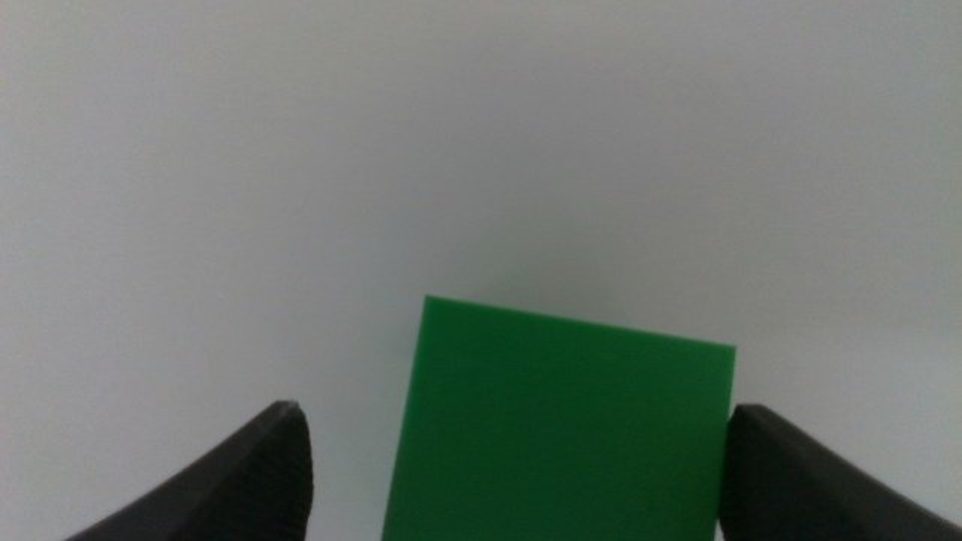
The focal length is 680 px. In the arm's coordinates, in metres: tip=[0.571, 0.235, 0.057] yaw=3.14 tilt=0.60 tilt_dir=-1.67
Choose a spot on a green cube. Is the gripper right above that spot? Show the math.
Green cube: at (556, 421)
Spot straight below the gripper: (513, 456)
Offset right in the picture ≈ 0.006 m
Offset up in the picture ≈ 0.006 m
Picture right, in the arm's axes = (cos(yaw), sin(yaw)) = (cos(3.14), sin(3.14)) = (-1.000, 0.002)
Picture up, in the arm's axes = (-sin(yaw), cos(yaw)) = (-0.002, -1.000)
Move = offset right × picture right + offset up × picture up = 0.006 × (-1.000, 0.002) + 0.006 × (-0.002, -1.000) = (-0.006, -0.006) m
Goal = tip + move = (0.571, 0.235) + (-0.006, -0.006) = (0.565, 0.229) m
Length of the move = √((-0.006)² + (-0.006)²) = 0.008 m
Lined up (within 0.02 m)? 0.008 < 0.02, so yes
